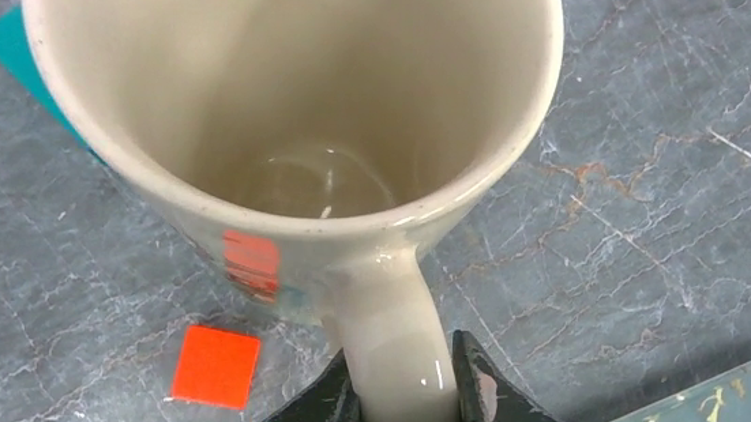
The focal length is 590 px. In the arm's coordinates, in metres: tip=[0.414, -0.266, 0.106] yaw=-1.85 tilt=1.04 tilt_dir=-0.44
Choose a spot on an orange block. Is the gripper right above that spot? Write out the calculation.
Orange block: pixel (218, 353)
Spot straight below the gripper: (354, 348)
Error right in the picture ≈ -0.051 m
Error up in the picture ≈ -0.001 m
Picture right, in the arm's axes = (cos(yaw), sin(yaw)) = (cos(-1.85), sin(-1.85)) = (-0.276, -0.961)
Picture up, in the arm's axes = (-sin(yaw), cos(yaw)) = (0.961, -0.276)
Move = error right * picture right + error up * picture up = -0.051 * (-0.276, -0.961) + (-0.001) * (0.961, -0.276) = (0.013, 0.049) m
Goal = tip + move = (0.414, -0.266) + (0.013, 0.049) = (0.427, -0.217) m
Distance to move = sqrt(0.013^2 + 0.049^2) = 0.051 m
Lined up (within 0.02 m)? 0.051 >= 0.02, so no
